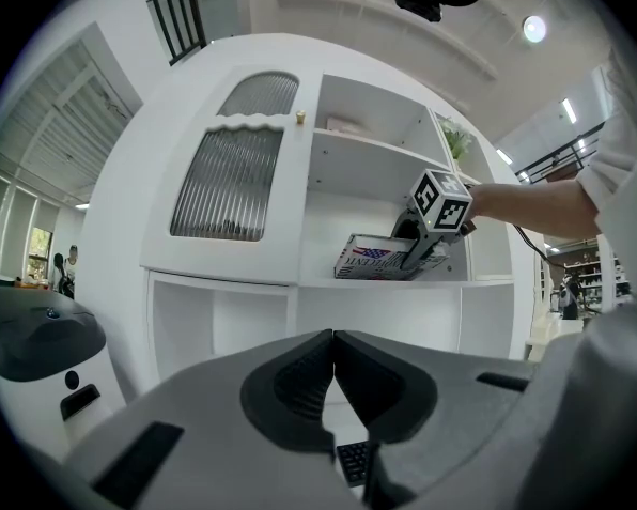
range to the spot at pixel (205, 216): 24 centimeters
the spot at pixel (273, 203) depth value: 25 centimeters
the spot at pixel (437, 120) depth: 38 centimeters
depth reading for the spot at pixel (213, 256): 23 centimeters
